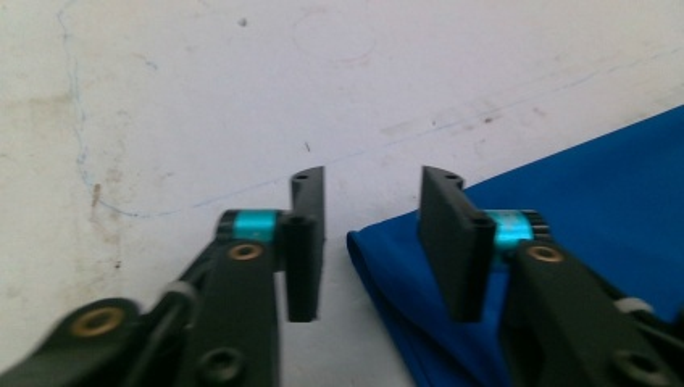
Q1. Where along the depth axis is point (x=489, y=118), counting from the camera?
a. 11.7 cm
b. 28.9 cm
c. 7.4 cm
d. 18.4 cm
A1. d. 18.4 cm

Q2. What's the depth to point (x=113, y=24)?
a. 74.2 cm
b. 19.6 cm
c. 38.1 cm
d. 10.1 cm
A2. b. 19.6 cm

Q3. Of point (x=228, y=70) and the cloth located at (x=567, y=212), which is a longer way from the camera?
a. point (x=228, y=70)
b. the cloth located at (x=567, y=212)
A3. a. point (x=228, y=70)

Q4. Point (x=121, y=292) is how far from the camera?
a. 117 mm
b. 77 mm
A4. a. 117 mm

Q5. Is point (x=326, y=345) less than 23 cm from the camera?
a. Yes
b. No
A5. a. Yes

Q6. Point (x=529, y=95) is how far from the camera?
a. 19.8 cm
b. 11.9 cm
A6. a. 19.8 cm

